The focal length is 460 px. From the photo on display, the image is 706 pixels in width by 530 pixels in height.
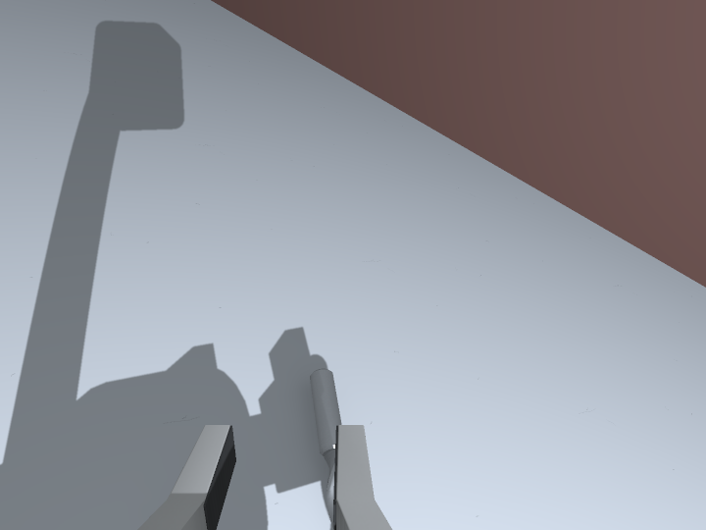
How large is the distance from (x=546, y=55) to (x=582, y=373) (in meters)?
0.40

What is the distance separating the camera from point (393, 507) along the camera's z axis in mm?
196

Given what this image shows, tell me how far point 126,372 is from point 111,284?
54 millimetres

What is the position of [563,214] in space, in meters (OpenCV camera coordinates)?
(0.210, -0.050, 0.457)

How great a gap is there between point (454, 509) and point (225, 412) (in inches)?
4.36

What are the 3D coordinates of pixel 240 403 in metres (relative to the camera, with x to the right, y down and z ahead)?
(-0.051, 0.063, 0.209)

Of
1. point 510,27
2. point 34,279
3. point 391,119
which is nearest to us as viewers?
point 34,279

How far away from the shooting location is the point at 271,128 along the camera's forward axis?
15.88 inches

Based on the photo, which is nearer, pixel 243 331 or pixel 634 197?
pixel 243 331

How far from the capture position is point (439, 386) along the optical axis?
9.90 inches

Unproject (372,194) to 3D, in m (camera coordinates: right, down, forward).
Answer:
(0.016, -0.057, 0.374)

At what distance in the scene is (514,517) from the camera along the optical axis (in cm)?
20.9

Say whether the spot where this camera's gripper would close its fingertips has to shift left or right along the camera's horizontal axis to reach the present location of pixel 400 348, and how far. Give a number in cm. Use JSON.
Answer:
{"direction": "right", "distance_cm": 5.0}

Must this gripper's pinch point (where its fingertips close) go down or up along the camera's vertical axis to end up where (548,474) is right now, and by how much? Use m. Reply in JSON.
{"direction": "down", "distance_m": 0.045}

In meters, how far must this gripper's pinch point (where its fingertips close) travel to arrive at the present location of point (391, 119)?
0.41

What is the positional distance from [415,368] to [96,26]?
44.5 cm

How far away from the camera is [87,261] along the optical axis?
240 mm

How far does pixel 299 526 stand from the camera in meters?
0.18

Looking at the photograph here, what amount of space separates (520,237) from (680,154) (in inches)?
10.21

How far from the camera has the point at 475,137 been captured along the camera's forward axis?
0.62 meters

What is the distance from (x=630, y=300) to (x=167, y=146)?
0.39 meters

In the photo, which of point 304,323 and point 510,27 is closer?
point 304,323

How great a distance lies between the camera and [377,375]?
0.24 m

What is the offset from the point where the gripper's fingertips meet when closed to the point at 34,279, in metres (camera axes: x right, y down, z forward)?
(-0.132, -0.054, 0.066)

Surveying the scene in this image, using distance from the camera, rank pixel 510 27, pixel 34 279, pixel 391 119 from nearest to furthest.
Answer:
pixel 34 279
pixel 391 119
pixel 510 27

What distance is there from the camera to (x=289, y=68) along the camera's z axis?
1.693ft
